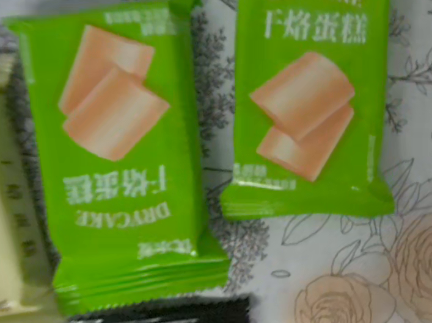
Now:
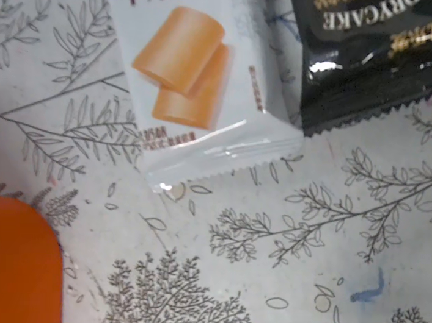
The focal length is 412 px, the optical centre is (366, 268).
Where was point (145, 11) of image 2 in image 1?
out of view
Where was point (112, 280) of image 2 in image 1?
out of view
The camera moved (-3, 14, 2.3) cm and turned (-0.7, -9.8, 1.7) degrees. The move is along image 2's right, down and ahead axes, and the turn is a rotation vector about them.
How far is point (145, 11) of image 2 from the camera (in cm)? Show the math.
Match in image 1: out of view, so can't triangulate
Estimated depth ≈ 12.2 cm
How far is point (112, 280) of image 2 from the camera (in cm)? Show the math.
Match in image 1: out of view, so can't triangulate
Estimated depth ≈ 15.3 cm
